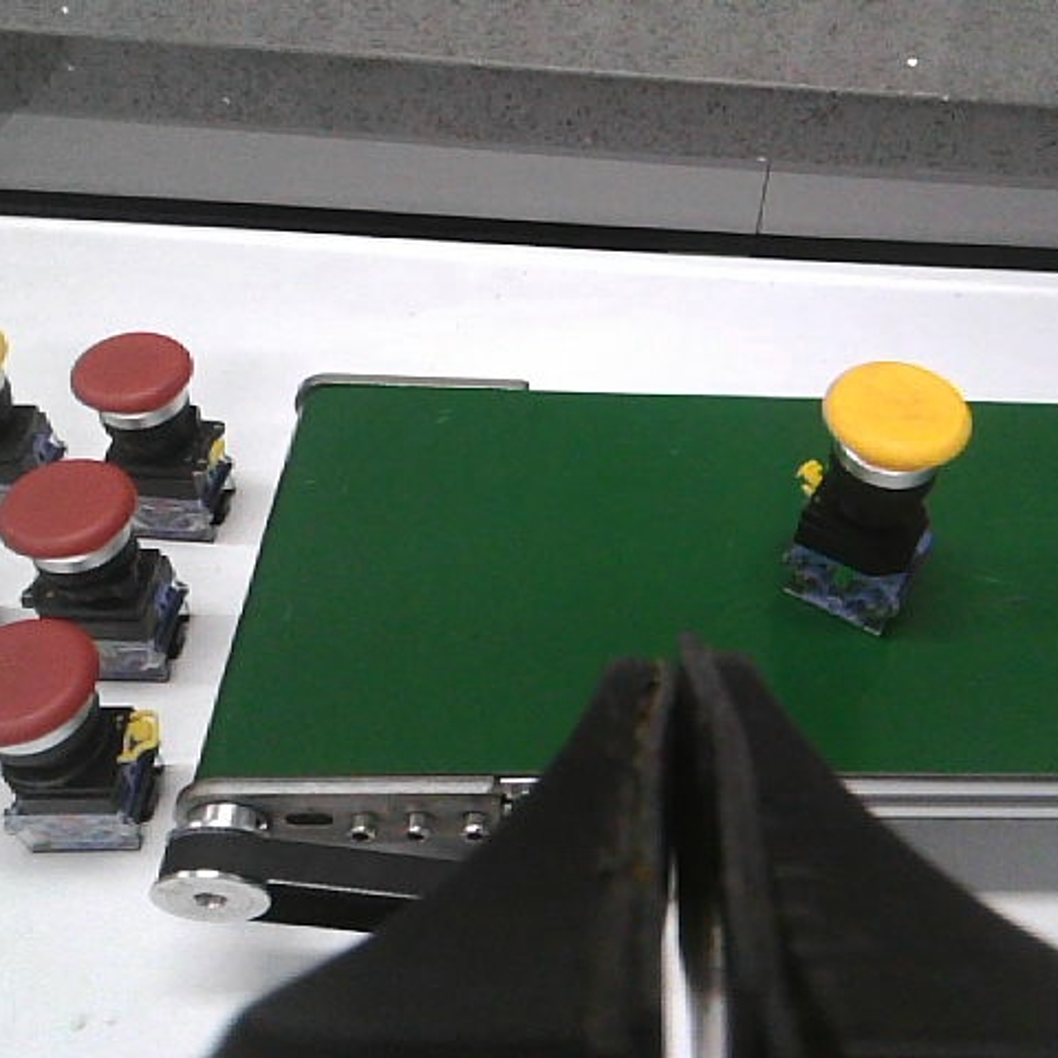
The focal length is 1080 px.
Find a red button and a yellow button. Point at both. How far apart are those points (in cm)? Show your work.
Red button: pixel (34, 671), depth ≈ 28.2 cm
Yellow button: pixel (900, 417), depth ≈ 27.2 cm
Gap in the image plane ≈ 23.2 cm
Depth gap = 28.2 - 27.2 = 1.0 cm
Distance = √(gap in the image plane² + depth gap²) = √(23.2² + 1.0²) = 23.2 cm
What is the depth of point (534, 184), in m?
0.537
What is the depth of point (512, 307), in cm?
51.8
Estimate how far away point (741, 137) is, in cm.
51.5
